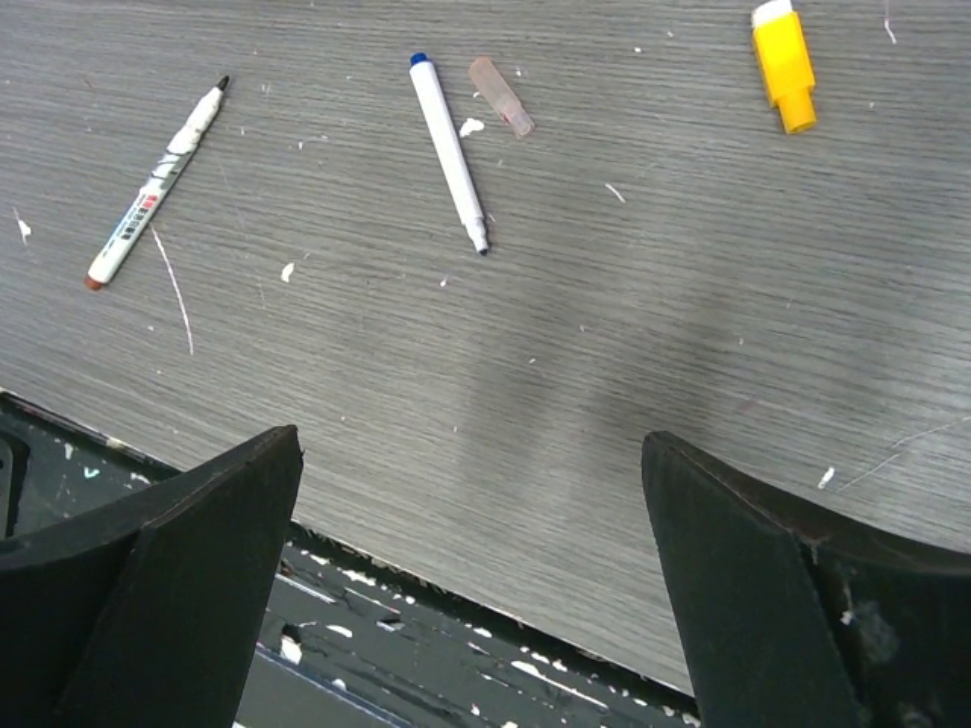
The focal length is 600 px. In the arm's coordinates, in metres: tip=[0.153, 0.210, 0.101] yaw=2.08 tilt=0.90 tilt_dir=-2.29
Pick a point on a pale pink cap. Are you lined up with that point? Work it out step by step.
Pale pink cap: at (502, 96)
Going straight down, the gripper lands at: (561, 406)
Error right in the image ≈ -0.021 m
Error up in the image ≈ 0.120 m
Image right, in the arm's axes = (cos(yaw), sin(yaw)) = (cos(2.08), sin(2.08)) = (-0.487, 0.873)
Image up, in the arm's axes = (-sin(yaw), cos(yaw)) = (-0.873, -0.487)
Move = error right · image right + error up · image up = -0.021 · (-0.487, 0.873) + 0.120 · (-0.873, -0.487) = (-0.095, -0.077) m
Goal = tip + move = (0.153, 0.210) + (-0.095, -0.077) = (0.058, 0.133) m
Distance to move = √((-0.095)² + (-0.077)²) = 0.122 m
Lined up (within 0.02 m)? 0.122 ≥ 0.02, so no
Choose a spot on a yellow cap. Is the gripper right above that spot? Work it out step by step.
Yellow cap: at (785, 64)
Going straight down, the gripper lands at: (561, 406)
Error right in the image ≈ 0.076 m
Error up in the image ≈ 0.113 m
Image right, in the arm's axes = (cos(yaw), sin(yaw)) = (cos(2.08), sin(2.08)) = (-0.487, 0.873)
Image up, in the arm's axes = (-sin(yaw), cos(yaw)) = (-0.873, -0.487)
Move = error right · image right + error up · image up = 0.076 · (-0.487, 0.873) + 0.113 · (-0.873, -0.487) = (-0.136, 0.011) m
Goal = tip + move = (0.153, 0.210) + (-0.136, 0.011) = (0.017, 0.221) m
Distance to move = √((-0.136)² + 0.011²) = 0.136 m
Lined up (within 0.02 m)? 0.136 ≥ 0.02, so no
